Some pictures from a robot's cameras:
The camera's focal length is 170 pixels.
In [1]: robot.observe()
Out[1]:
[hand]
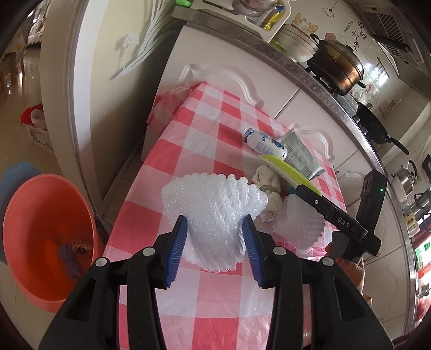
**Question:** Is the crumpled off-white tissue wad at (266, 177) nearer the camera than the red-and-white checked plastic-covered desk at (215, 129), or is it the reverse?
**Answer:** the crumpled off-white tissue wad

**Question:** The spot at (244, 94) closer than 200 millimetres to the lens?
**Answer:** no

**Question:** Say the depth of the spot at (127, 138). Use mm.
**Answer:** 670 millimetres

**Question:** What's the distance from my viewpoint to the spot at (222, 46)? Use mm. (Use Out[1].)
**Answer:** 359 millimetres

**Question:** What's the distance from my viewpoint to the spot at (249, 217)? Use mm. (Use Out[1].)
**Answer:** 101 millimetres

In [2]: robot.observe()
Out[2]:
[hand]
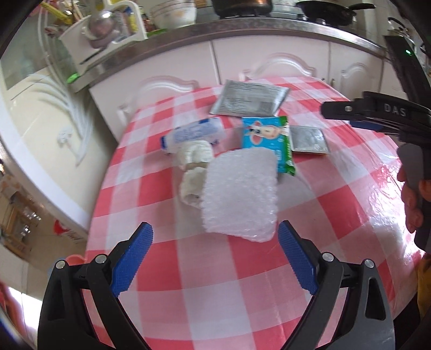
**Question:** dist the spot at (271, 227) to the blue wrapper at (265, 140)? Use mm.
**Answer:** 134 millimetres

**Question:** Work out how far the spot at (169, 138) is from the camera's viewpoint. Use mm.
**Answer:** 231 millimetres

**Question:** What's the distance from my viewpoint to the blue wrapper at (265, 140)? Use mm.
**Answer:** 215 millimetres

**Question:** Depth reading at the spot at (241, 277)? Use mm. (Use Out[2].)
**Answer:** 132 millimetres

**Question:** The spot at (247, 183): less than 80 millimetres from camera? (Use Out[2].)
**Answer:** no

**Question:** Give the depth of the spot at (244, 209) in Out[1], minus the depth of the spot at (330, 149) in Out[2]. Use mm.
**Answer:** -106 millimetres

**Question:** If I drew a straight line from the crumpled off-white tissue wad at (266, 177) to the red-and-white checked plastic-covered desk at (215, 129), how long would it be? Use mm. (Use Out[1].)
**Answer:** 140 millimetres

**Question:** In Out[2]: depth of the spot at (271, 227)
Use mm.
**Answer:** 118 millimetres

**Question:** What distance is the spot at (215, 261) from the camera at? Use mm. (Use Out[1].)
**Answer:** 98 millimetres

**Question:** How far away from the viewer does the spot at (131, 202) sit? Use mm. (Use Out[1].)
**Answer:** 170 millimetres

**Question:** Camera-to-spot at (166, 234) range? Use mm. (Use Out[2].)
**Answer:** 175 millimetres

